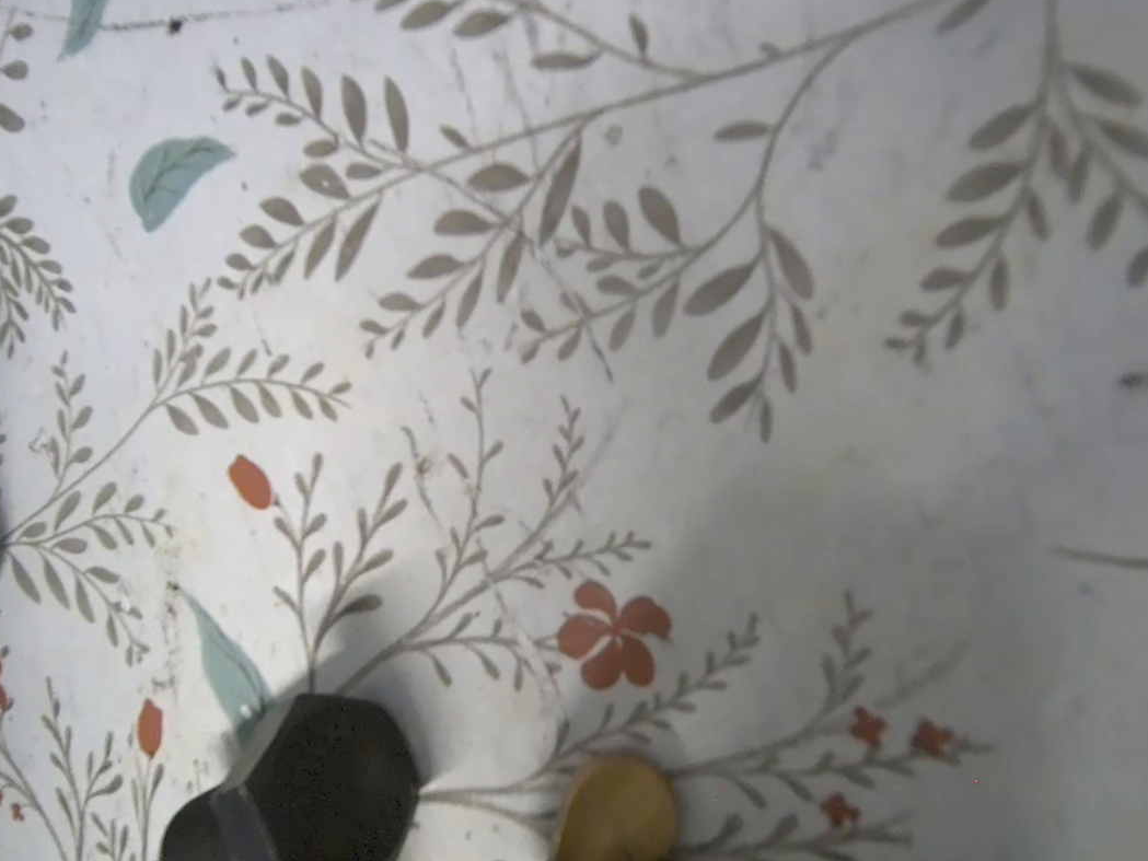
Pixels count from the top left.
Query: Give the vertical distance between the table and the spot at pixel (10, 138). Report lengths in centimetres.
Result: 0.0
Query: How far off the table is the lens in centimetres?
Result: 8.8
